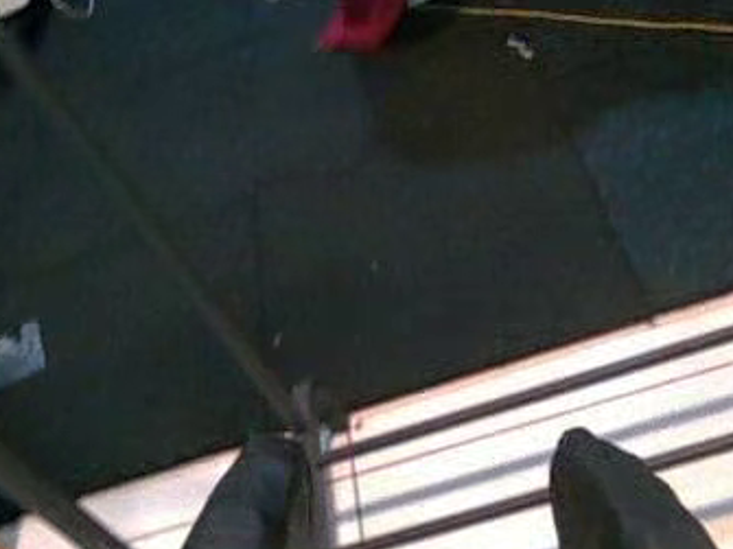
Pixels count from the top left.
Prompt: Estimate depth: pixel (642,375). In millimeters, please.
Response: 885 millimeters

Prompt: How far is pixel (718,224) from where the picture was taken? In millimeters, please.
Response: 954 millimeters

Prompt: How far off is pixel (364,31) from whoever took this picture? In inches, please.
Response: 54.8 inches

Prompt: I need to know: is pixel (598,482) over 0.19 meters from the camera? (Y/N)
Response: N

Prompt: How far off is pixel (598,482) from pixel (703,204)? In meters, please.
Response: 0.960 meters

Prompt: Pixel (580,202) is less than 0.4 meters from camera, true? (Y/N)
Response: N

